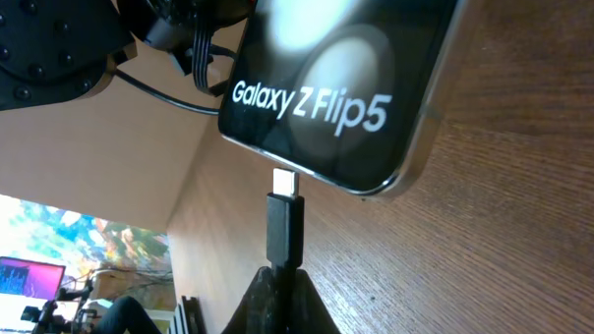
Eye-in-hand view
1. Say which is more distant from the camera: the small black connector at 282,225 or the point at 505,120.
point at 505,120
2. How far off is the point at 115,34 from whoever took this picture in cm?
15.4
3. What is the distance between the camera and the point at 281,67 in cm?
8.0
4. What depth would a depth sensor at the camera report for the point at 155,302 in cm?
196.6
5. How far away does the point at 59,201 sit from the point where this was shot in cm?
65.0
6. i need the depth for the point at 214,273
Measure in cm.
41.7
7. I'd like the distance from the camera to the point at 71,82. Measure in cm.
15.5
